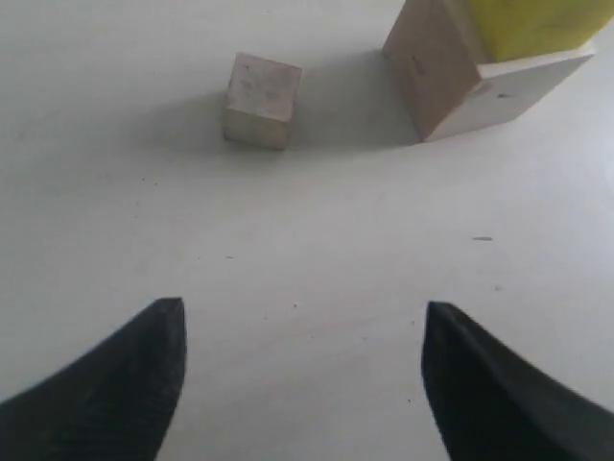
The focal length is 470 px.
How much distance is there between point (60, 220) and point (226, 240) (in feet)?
0.307

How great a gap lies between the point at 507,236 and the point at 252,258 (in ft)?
0.557

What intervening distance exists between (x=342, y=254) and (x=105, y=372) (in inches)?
8.63

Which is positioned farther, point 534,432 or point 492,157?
point 492,157

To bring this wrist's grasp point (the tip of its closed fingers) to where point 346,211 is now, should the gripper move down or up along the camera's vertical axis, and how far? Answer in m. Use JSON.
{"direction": "up", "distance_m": 0.030}

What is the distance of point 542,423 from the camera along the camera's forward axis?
6.9 cm

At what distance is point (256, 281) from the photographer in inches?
10.96

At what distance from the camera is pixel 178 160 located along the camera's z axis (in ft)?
0.965

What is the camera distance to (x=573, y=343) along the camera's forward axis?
0.301 metres

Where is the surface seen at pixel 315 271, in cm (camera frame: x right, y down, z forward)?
(0.6, 3.8, 28.6)

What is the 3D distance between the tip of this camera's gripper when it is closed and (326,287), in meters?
0.166

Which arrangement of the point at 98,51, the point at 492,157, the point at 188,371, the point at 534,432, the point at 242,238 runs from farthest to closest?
the point at 492,157, the point at 98,51, the point at 242,238, the point at 188,371, the point at 534,432

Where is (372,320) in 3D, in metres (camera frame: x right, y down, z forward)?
(0.040, 0.067, 0.284)

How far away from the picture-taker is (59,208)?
273mm

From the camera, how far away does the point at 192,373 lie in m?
0.258

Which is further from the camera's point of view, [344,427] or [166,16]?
[166,16]

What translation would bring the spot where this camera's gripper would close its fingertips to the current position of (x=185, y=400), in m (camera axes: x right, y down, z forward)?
(-0.065, 0.070, 0.134)

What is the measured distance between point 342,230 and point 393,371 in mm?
88

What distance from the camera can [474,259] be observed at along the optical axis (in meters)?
0.307

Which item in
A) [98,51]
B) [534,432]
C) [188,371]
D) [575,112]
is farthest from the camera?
[575,112]

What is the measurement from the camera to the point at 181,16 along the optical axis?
1.076 feet

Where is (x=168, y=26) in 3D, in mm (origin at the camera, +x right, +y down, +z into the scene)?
(-93, -124, 324)

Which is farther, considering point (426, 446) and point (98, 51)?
point (98, 51)

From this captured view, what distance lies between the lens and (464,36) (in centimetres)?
26.1

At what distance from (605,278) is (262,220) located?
0.762ft

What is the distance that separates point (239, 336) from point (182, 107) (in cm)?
14.9

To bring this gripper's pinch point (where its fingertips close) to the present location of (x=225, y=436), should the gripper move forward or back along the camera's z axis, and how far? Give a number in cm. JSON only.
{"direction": "forward", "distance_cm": 13.2}
